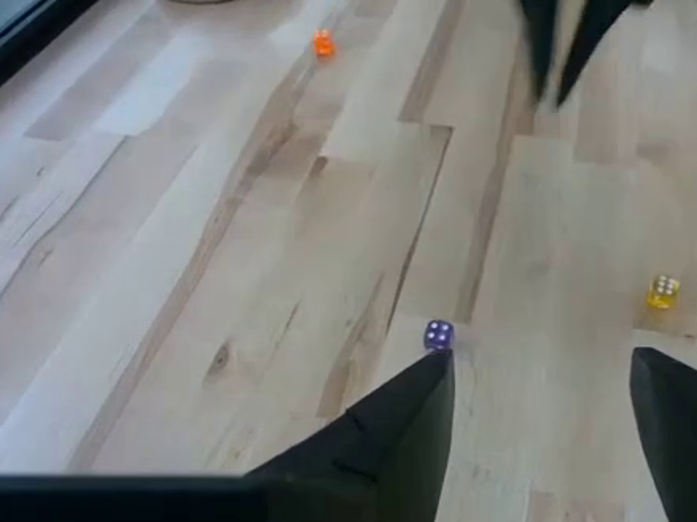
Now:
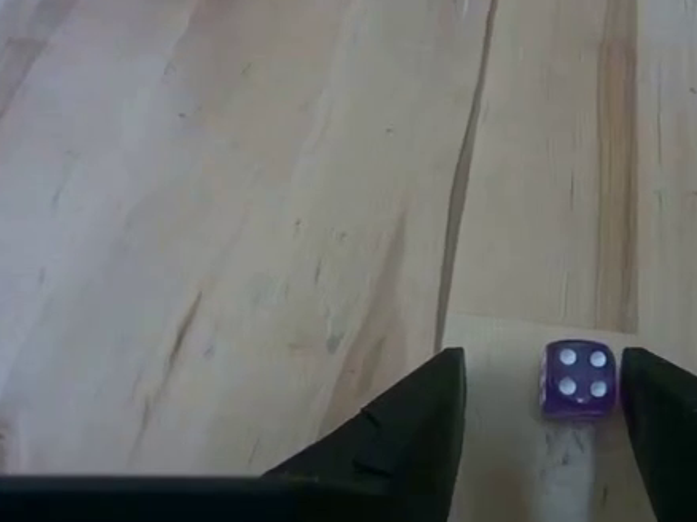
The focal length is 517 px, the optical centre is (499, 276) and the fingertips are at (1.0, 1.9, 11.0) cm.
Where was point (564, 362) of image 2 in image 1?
[432, 327]
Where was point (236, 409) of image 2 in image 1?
[309, 345]
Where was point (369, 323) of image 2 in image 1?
[362, 317]
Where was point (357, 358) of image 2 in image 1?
[356, 330]
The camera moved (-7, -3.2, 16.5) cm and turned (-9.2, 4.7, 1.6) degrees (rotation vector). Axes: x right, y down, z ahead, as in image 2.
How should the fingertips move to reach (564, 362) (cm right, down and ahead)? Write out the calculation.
Same point in image 1: (432, 327)
Lens distortion: small
Without the rotation = (432, 327) rotated by (9.2, -4.7, -1.6) degrees = (389, 246)
Parallax in x = 389 - 564 = -175 px
Pixels from centre = 389 - 499 = -110 px
Depth = (focal length × move right - pixels from centre × move ahead) / parallax = (517 × (-7) - (-110) × 16.5) / (-175) = (-3619 - (-1815)) / (-175) = -1804 / (-175) = 10.3 cm
Right of the camera = (x - centre x) × depth / focal length = (564 - 499) × 10.3 / 517 = 1.3 cm
Down from the camera = (y - centre y) × depth / focal length = (362 - 276) × 10.3 / 517 = 1.7 cm
Offset = (right, down, depth) - fingertips = (1.3, 1.7, 10.3) - (1.0, 1.9, 11.0) = (0.3, -0.2, -0.7) cm
Would the fingertips close on that exact spot? yes
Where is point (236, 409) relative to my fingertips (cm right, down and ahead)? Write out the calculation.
Same point in image 1: (309, 345)
Lens distortion: small
Without the rotation = (309, 345) rotated by (9.2, -4.7, -1.6) degrees = (262, 268)
Parallax in y = 268 - 409 = -141 px
Pixels from centre = 268 - 276 = -8 px
Depth = (focal length × move down - pixels from centre × move ahead) / parallax = (517 × (-3.2) - (-8) × 16.5) / (-141) = (-1654.4 - (-132)) / (-141) = -1522.4 / (-141) = 10.8 cm
Right of the camera = (x - centre x) × depth / focal length = (236 - 499) × 10.8 / 517 = -5.5 cm
Down from the camera = (y - centre y) × depth / focal length = (409 - 276) × 10.8 / 517 = 2.8 cm
Offset = (right, down, depth) - fingertips = (-5.5, 2.8, 10.8) - (1.0, 1.9, 11.0) = (-6.5, 0.9, -0.2) cm
Would the fingertips close on that exact spot? no
